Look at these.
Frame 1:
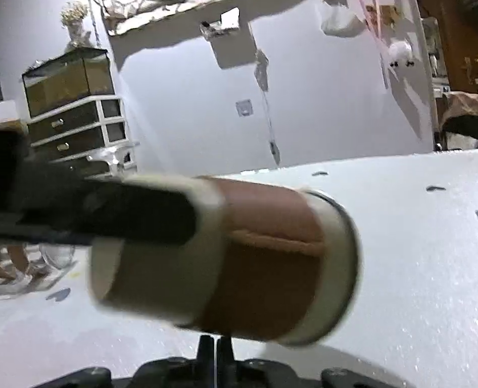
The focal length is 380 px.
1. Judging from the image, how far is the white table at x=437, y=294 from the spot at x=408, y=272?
~4.0 cm
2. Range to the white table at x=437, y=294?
~22.2 cm
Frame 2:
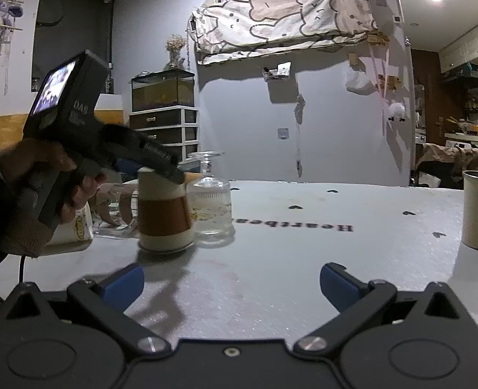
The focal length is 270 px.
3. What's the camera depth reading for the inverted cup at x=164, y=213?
~33.7 cm
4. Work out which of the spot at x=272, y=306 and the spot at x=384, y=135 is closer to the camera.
the spot at x=272, y=306
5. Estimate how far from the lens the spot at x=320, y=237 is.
~38.9 cm
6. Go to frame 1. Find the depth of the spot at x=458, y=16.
~269.2 cm
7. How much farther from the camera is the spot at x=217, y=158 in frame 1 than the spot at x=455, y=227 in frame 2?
102.6 cm
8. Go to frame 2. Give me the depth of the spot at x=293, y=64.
~123.8 cm
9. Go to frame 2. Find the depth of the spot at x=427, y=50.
~243.7 cm
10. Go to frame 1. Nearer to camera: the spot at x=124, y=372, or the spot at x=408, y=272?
the spot at x=124, y=372
